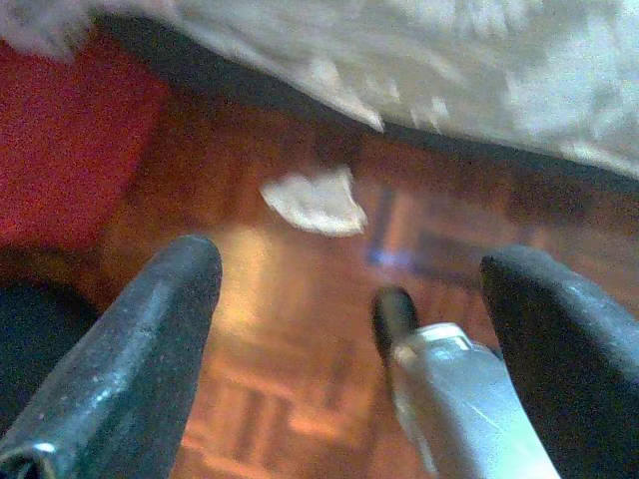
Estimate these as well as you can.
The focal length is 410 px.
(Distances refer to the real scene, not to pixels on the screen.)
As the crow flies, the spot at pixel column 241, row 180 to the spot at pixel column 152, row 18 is 0.283 metres.
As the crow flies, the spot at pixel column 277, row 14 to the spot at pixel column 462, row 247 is 0.459 metres.
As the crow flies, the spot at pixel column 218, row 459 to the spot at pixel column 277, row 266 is 0.347 metres.
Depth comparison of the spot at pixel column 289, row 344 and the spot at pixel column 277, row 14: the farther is the spot at pixel column 289, row 344.
